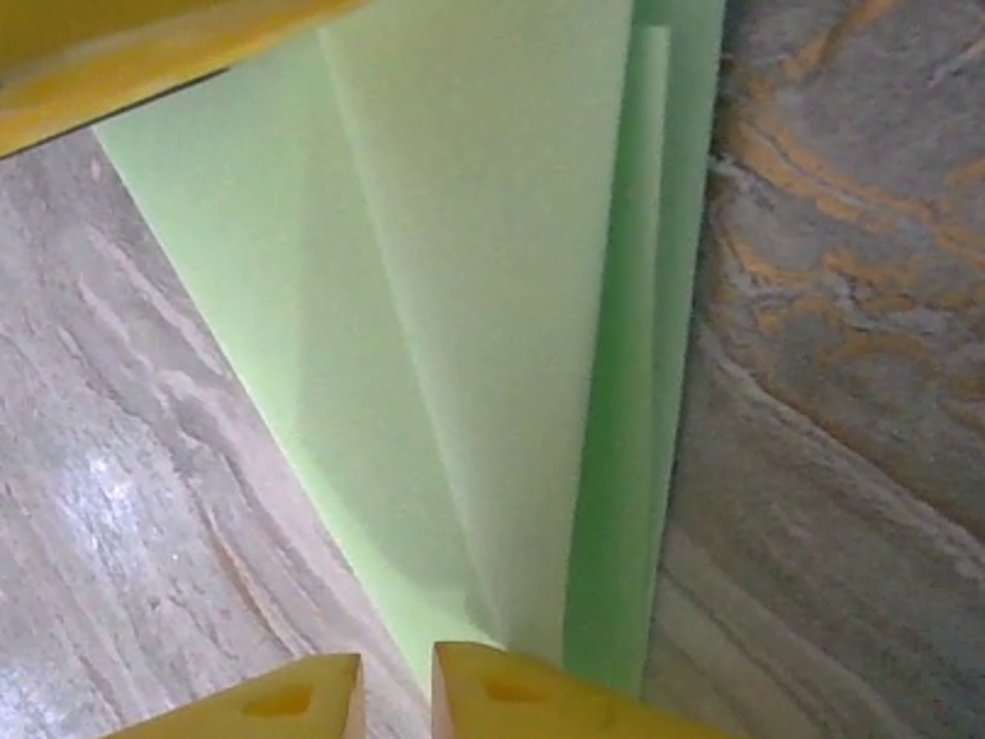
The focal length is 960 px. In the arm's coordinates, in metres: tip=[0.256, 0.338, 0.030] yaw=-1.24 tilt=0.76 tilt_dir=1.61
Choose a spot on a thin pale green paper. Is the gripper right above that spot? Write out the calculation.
Thin pale green paper: at (374, 203)
Spot straight below the gripper: (477, 640)
Error right in the image ≈ -0.010 m
Error up in the image ≈ 0.047 m
Image right, in the arm's axes = (cos(yaw), sin(yaw)) = (cos(-1.24), sin(-1.24)) = (0.325, -0.946)
Image up, in the arm's axes = (-sin(yaw), cos(yaw)) = (0.946, 0.325)
Move = error right × image right + error up × image up = -0.010 × (0.325, -0.946) + 0.047 × (0.946, 0.325) = (0.041, 0.025) m
New position = tip + move = (0.256, 0.338) + (0.041, 0.025) = (0.297, 0.363) m
Distance to move = √(0.041² + 0.025²) = 0.048 m
Lined up (within 0.02 m)? 0.048 ≥ 0.02, so no
